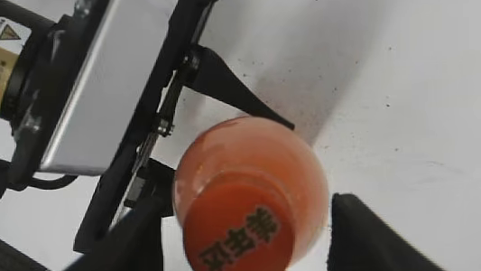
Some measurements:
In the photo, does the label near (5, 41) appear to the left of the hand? yes
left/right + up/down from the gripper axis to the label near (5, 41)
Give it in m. 0.107 to the left, 0.029 up
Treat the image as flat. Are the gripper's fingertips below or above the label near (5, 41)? below
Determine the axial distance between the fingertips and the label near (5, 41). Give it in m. 0.105
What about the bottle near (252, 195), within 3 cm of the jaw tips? yes
